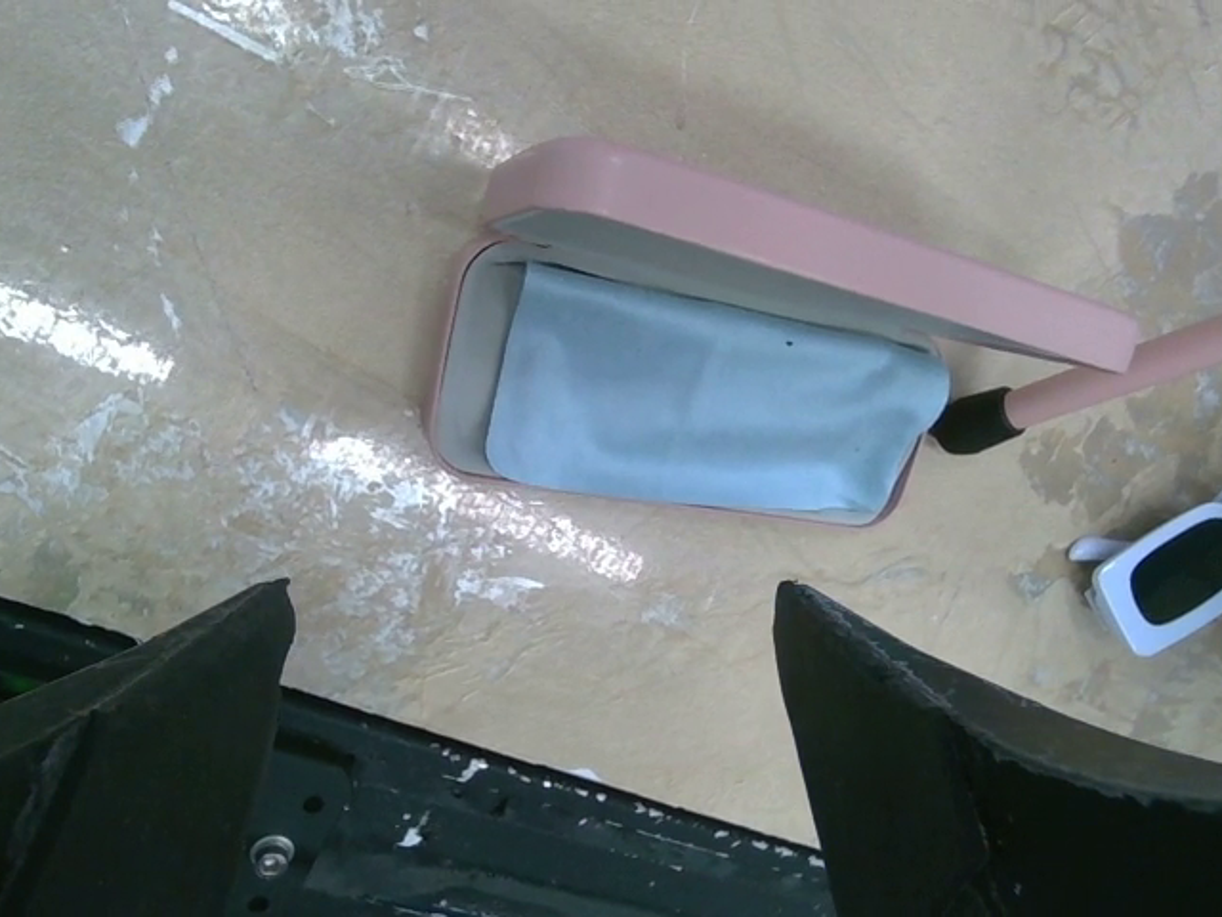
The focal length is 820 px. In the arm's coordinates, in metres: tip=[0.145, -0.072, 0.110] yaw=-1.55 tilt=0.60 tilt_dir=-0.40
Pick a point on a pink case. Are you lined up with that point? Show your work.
Pink case: pixel (600, 209)
Spot straight below the gripper: (450, 447)
Gap right in the picture: about 0.017 m
Gap up in the picture: about 0.068 m
Picture right, in the arm's axes = (cos(yaw), sin(yaw)) = (cos(-1.55), sin(-1.55)) = (0.021, -1.000)
Picture up, in the arm's axes = (-sin(yaw), cos(yaw)) = (1.000, 0.021)
Move = gap right * picture right + gap up * picture up = 0.017 * (0.021, -1.000) + 0.068 * (1.000, 0.021) = (0.068, -0.016) m
Goal = tip + move = (0.145, -0.072) + (0.068, -0.016) = (0.213, -0.088) m
Distance to move = sqrt(0.068^2 + (-0.016)^2) = 0.070 m
Lined up (within 0.02 m)? 0.070 >= 0.02, so no
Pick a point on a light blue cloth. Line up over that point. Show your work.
Light blue cloth: pixel (678, 400)
Spot straight below the gripper: (450, 447)
Gap right in the picture: about 0.064 m
Gap up in the picture: about 0.015 m
Picture right, in the arm's axes = (cos(yaw), sin(yaw)) = (cos(-1.55), sin(-1.55)) = (0.021, -1.000)
Picture up, in the arm's axes = (-sin(yaw), cos(yaw)) = (1.000, 0.021)
Move = gap right * picture right + gap up * picture up = 0.064 * (0.021, -1.000) + 0.015 * (1.000, 0.021) = (0.016, -0.064) m
Goal = tip + move = (0.145, -0.072) + (0.016, -0.064) = (0.161, -0.136) m
Distance to move = sqrt(0.016^2 + (-0.064)^2) = 0.066 m
Lined up to begin with (within 0.02 m)? 0.066 >= 0.02, so no
